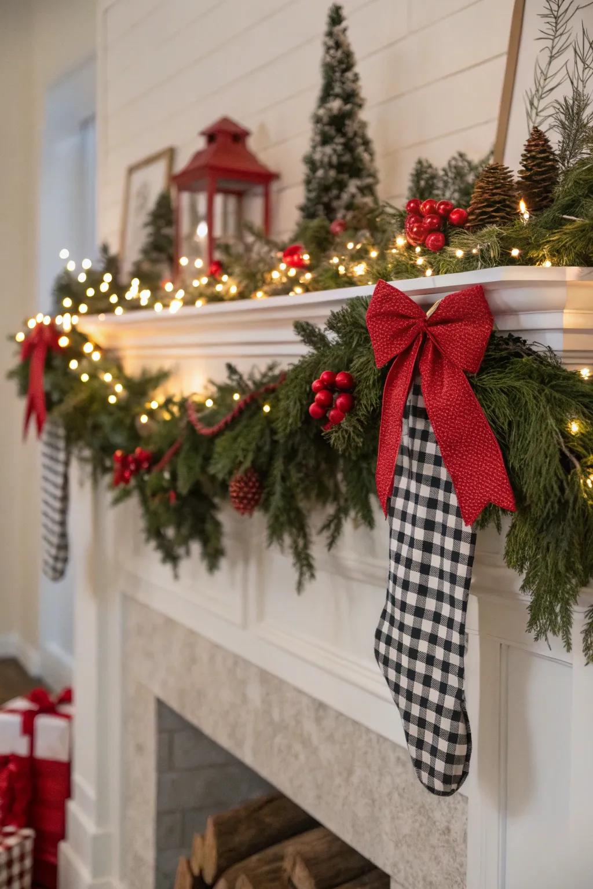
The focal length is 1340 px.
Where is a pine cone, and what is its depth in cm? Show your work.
Position in the image: (538, 172)
Opposite edges: (537, 212), (539, 128)
Span in pixels = √((539 - 537)² + (212 - 128)²) = 84 px
Physical span ≈ 9.6 cm
Depth = focal length × physical span / span in pixels = 1340 × 9.6 / 84 = 153.1 cm
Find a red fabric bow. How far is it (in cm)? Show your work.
Position in the image: (439, 391)
Opposite edges: (384, 281), (473, 521)
Span in pixels = √((473 - 384)² + (521 - 281)²) = 256 px
Physical span ≈ 28.0 cm
Depth = focal length × physical span / span in pixels = 1340 × 28.0 / 256 = 146.6 cm
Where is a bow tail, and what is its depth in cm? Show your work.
Position in the image: (464, 436)
Opposite edges: (428, 338), (489, 502)
Span in pixels = √((489 - 428)² + (502 - 338)²) = 175 px
Physical span ≈ 18.9 cm
Depth = focal length × physical span / span in pixels = 1340 × 18.9 / 175 = 144.7 cm
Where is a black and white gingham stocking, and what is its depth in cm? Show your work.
Position in the image: (428, 605)
Opposite edges: (414, 381), (439, 794)
Span in pixels = √((439 - 414)² + (794 - 381)²) = 414 px
Physical span ≈ 47.5 cm
Depth = focal length × physical span / span in pixels = 1340 × 47.5 / 414 = 153.7 cm
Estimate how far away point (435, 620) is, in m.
1.537
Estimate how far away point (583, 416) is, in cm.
138.7
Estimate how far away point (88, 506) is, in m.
2.823
